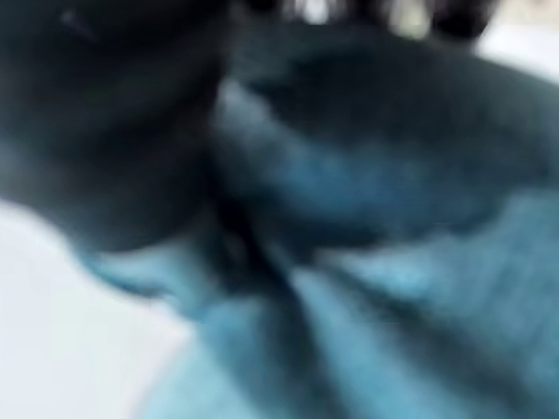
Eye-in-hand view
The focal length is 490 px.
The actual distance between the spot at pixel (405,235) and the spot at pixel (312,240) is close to 0.6 inches.
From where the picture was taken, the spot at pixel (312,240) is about 3.1 inches away.
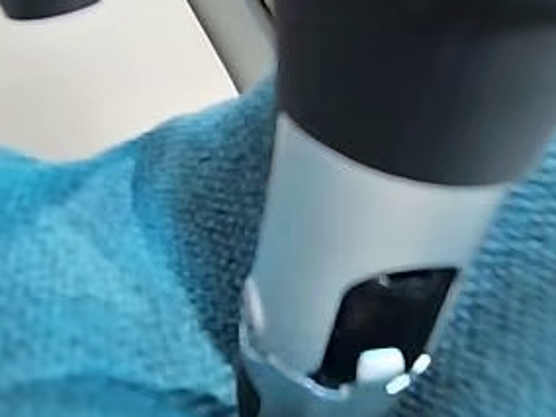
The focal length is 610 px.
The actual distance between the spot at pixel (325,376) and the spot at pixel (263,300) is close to 0.5 inches.
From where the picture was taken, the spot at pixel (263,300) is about 3.2 inches away.
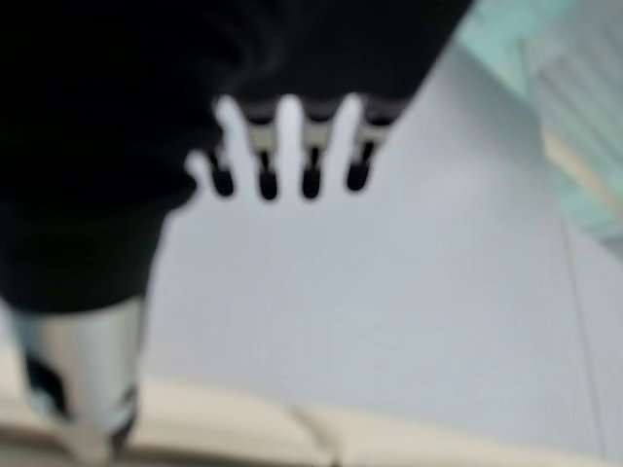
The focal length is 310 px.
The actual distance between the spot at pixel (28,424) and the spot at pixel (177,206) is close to 10.0 inches.
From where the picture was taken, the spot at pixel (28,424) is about 8.3 inches away.
